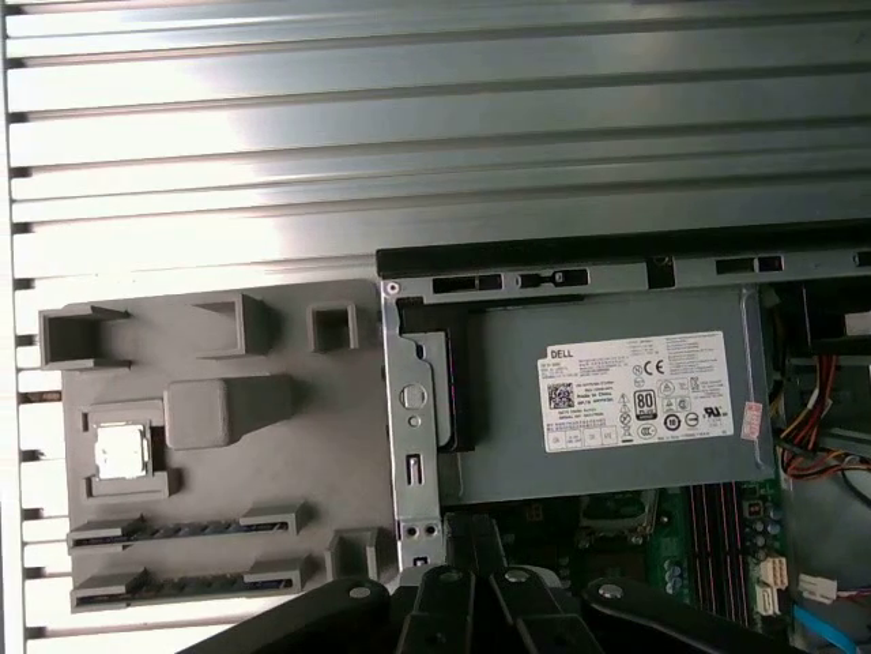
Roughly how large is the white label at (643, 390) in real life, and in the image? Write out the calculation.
Actual span: about 7.7 cm
Endpoints: (540, 400), (727, 383)
Span in pixels = sqrt((727 - 540)^2 + (400 - 383)^2) = 188 px
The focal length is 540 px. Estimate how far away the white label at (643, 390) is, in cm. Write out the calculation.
Distance from the camera = focal length * actual span / span in pixels = 540 * 7.7 / 188 = 22.1 cm
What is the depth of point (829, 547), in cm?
36.8
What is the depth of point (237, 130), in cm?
38.2
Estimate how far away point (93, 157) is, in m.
0.380
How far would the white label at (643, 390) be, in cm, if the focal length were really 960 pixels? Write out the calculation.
Distance from the camera = focal length * actual span / span in pixels = 960 * 7.7 / 188 = 39.3 cm
